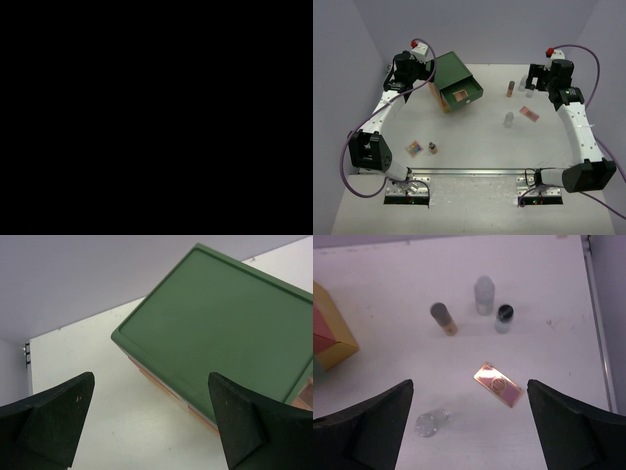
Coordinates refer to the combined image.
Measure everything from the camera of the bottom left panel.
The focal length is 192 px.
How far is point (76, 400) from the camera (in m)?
0.120
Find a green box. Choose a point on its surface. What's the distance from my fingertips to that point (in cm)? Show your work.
Where the fingertips would meet: pixel (150, 376), depth ≈ 14.9 cm
Green box: pixel (219, 332), depth ≈ 22.1 cm
Ahead = object depth - fingertip depth = 22.1 - 14.9 = 7.2 cm
Right of the fingertips ≈ 7.7 cm
Down from the fingertips ≈ -4.2 cm
Straight-line distance = √(ahead² + right² + down²) = √(7.2² + 7.7² + (-4.2)²) = 11.3 cm
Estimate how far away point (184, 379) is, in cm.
20.7
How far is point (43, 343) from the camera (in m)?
0.507
